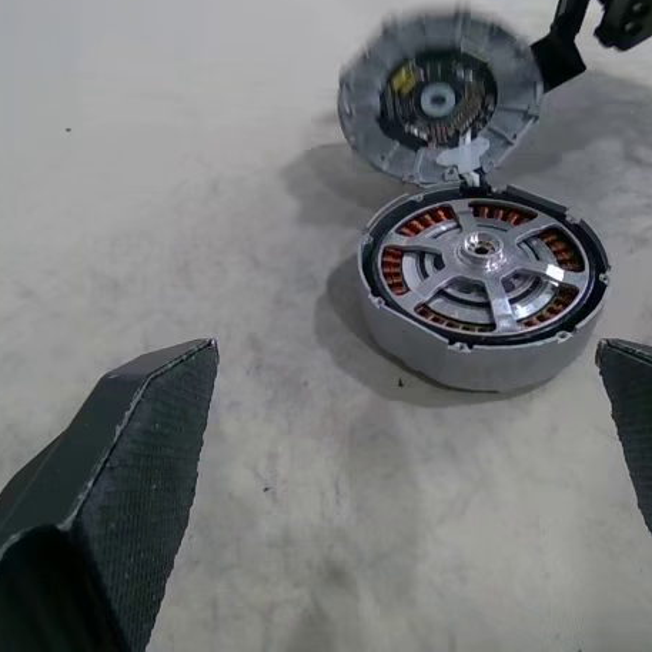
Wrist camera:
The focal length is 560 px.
How wide does the hand have to open to take the lid seen at (440, 96)? Answer: 80 millimeters
Which one is closer up, the lid seen at (440, 96) or the spoked rotor seen at (485, 261)? Answer: The spoked rotor
